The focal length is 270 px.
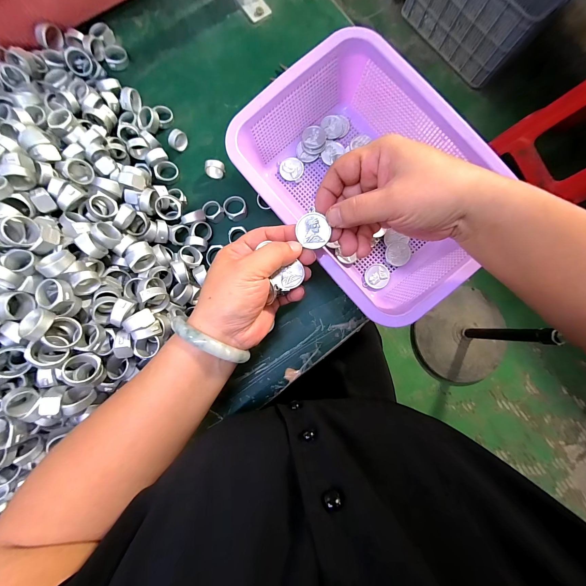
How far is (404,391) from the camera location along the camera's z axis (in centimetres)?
103.4

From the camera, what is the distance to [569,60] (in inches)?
43.37

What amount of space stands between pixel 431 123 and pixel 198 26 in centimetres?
32.8

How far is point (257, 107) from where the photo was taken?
10.60 inches

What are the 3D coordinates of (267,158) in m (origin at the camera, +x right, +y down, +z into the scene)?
(-0.031, -0.162, 0.325)

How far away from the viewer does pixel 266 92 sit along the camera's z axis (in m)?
0.268

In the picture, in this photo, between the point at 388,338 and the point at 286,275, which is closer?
the point at 286,275

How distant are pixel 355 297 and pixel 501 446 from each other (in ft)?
4.022

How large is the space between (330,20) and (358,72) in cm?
14.5

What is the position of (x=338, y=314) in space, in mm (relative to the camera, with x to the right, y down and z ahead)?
(54, 26, 324)

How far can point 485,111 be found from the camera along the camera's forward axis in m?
1.181

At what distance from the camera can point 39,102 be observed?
0.965 feet

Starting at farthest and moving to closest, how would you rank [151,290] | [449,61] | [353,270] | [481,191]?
[449,61], [353,270], [151,290], [481,191]

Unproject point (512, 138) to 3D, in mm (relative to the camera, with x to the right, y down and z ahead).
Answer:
(822, -580, 1009)

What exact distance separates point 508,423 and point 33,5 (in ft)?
5.203

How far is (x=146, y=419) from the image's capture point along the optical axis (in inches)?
7.68

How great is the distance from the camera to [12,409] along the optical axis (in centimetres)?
22.6

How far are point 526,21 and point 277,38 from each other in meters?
1.112

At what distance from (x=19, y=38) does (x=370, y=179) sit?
0.440 metres

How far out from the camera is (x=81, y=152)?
0.937ft

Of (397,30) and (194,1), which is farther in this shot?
(397,30)

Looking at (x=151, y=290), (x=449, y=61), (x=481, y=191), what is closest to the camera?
(x=481, y=191)

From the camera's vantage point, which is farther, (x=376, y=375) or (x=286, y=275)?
(x=376, y=375)
